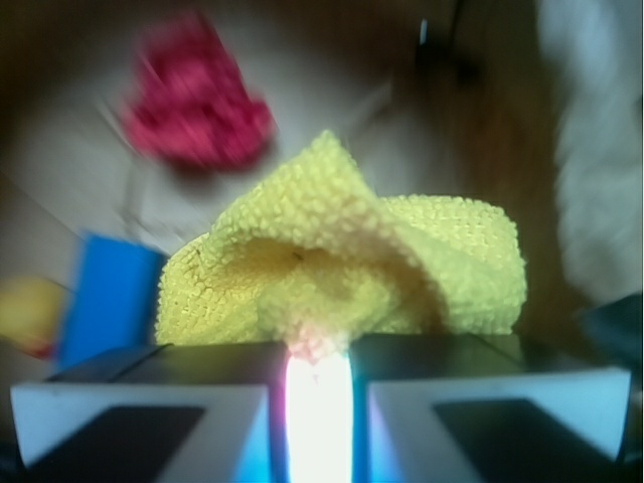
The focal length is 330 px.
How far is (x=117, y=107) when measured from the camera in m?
0.15

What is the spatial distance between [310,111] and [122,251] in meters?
0.10

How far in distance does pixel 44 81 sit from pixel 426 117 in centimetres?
17.8

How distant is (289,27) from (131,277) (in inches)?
5.19

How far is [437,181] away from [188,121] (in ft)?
0.37

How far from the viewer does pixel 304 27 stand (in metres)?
0.15

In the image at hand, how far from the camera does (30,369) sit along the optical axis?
13.9 centimetres

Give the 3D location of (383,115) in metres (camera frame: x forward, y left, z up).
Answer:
(0.158, -0.037, 0.063)

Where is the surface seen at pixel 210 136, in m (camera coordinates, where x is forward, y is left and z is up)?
(0.127, 0.037, 0.042)

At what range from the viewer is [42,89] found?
0.14 meters

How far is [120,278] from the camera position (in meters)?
0.12

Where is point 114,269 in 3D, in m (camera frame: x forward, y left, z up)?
(0.125, 0.074, -0.009)

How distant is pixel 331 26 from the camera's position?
0.15 m

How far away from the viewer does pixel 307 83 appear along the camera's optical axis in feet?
0.51

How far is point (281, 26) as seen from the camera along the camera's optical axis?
15.1cm

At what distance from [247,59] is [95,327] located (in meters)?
0.13

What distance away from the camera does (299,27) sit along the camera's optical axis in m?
0.15

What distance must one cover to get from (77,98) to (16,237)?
69mm
